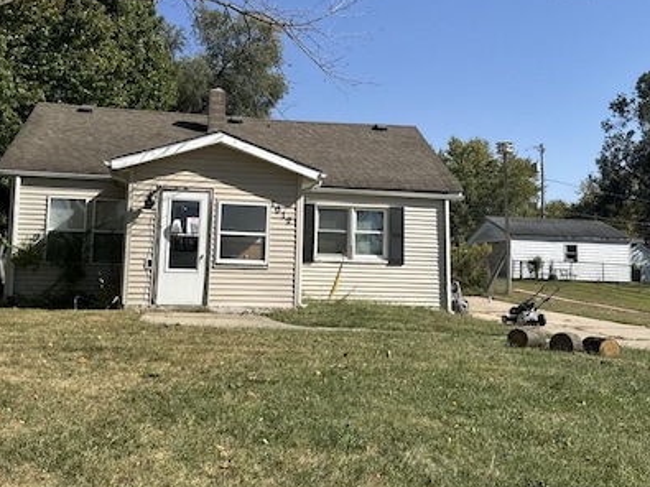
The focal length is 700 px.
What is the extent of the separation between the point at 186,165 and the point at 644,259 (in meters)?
49.9

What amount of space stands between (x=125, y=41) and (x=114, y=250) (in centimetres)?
1389

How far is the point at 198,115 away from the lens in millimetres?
18878

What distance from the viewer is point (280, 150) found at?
16.6 meters

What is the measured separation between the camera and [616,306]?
931 inches

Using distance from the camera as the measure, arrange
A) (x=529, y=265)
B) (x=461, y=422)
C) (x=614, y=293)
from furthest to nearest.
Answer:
(x=529, y=265) > (x=614, y=293) > (x=461, y=422)

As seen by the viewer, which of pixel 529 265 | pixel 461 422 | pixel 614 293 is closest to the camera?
pixel 461 422

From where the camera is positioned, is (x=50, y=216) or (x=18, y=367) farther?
(x=50, y=216)

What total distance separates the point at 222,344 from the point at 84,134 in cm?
930

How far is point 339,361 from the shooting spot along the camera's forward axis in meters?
7.67

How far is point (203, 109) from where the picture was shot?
33.0 m

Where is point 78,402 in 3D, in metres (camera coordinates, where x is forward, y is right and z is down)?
(5.51, -1.95, 1.25)

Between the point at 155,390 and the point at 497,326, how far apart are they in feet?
26.9

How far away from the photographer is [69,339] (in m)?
8.45

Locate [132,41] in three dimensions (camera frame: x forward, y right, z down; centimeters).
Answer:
(2587, -727, -761)

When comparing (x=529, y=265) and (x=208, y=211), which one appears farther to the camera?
(x=529, y=265)

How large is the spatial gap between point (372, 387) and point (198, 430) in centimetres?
198

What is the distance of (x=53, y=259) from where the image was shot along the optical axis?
13.7m

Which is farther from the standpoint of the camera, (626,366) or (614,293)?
(614,293)

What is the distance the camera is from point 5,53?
2034 centimetres

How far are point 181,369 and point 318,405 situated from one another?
189 cm

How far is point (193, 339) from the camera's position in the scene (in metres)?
8.77

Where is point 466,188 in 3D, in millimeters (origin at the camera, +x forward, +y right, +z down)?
(56389, 11389, -4476)
